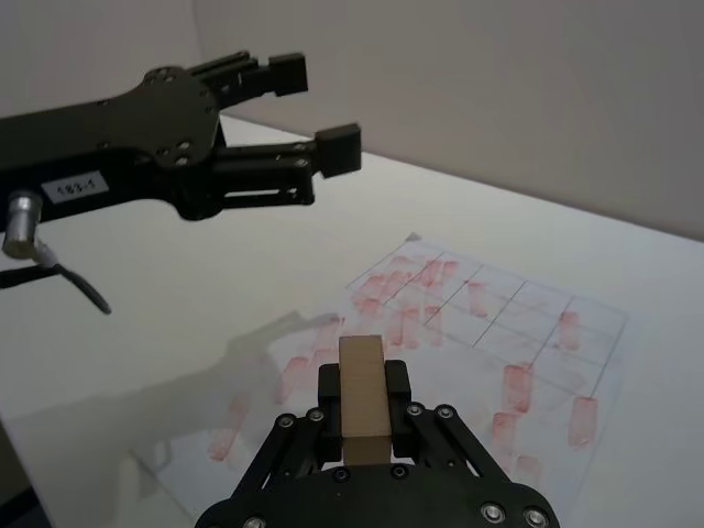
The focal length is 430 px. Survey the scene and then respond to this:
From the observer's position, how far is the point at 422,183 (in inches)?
20.74

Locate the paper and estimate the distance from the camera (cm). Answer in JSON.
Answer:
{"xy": [494, 329], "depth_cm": 31.8}

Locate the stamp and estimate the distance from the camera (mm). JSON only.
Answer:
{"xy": [363, 402], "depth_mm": 154}

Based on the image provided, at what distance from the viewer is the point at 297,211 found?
1.593 ft

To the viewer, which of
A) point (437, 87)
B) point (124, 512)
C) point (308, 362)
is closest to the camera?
point (124, 512)

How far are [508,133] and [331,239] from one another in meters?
0.23

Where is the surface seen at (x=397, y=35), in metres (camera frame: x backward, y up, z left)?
(-0.511, 0.271, -0.056)

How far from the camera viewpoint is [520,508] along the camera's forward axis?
0.319ft

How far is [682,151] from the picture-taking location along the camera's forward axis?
383mm

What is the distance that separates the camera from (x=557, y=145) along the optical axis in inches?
17.71

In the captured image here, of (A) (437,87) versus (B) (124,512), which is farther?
(A) (437,87)

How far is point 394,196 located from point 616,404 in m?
0.31

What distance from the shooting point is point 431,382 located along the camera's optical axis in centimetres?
28.0

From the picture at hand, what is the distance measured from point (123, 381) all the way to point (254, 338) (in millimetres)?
91

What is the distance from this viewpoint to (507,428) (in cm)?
25.1

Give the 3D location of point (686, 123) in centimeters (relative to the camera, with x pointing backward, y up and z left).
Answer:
(-37.1, 12.2, -29.1)

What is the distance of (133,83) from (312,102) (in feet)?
0.98

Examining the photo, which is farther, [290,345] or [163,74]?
[290,345]

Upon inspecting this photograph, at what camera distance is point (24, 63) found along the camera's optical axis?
0.57 meters
